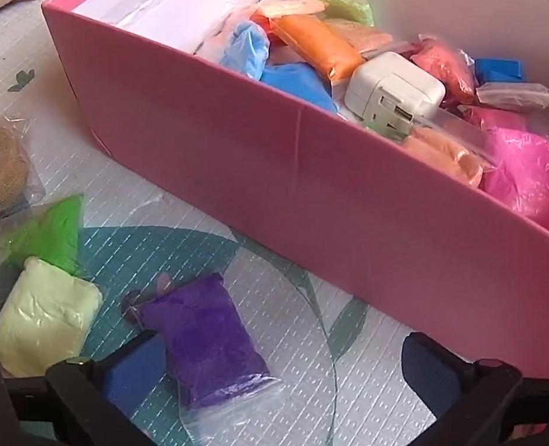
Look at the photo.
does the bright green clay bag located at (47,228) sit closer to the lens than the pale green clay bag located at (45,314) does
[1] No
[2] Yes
1
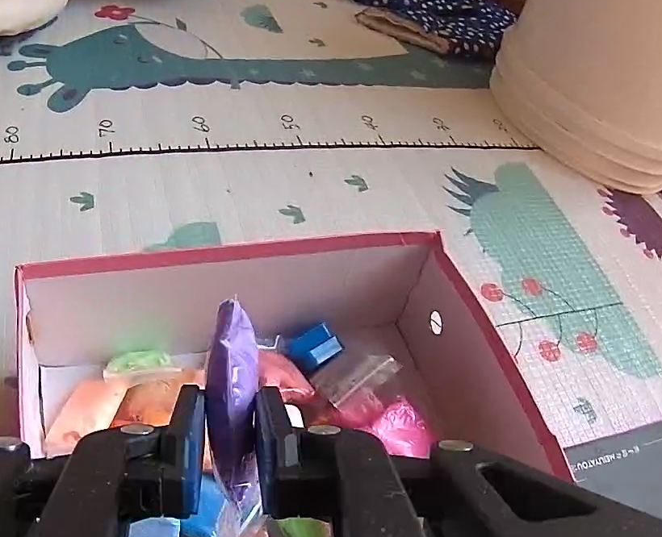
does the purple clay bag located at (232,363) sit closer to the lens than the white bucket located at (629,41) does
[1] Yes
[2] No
1
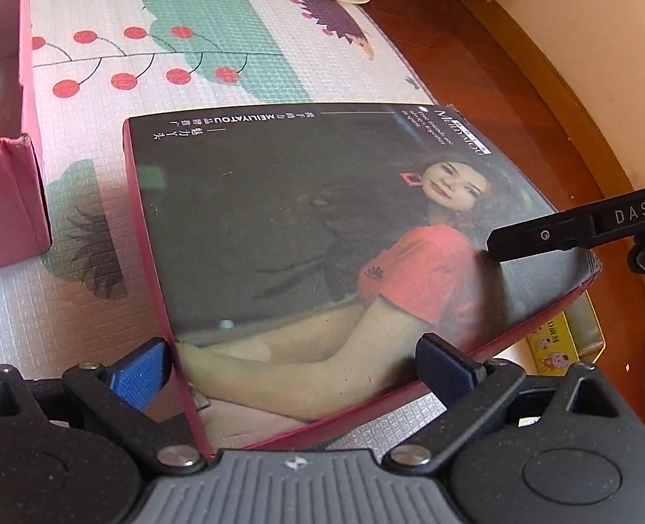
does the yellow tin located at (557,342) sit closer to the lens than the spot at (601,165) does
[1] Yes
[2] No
1
